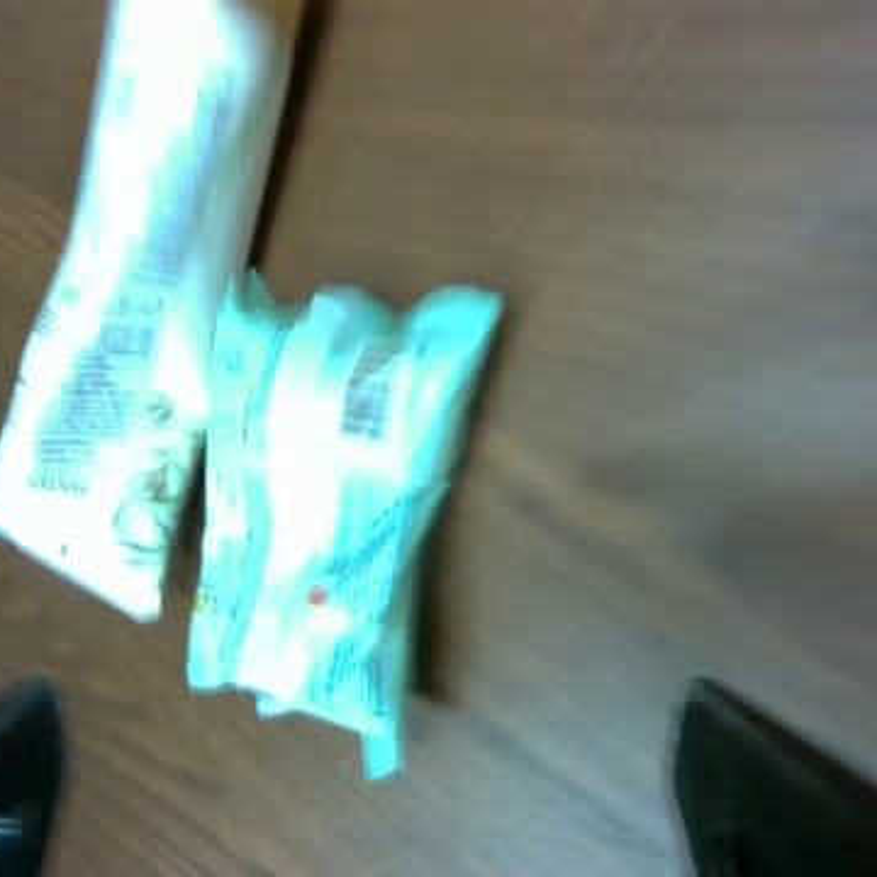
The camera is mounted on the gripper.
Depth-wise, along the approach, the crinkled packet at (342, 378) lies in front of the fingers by 11 cm.
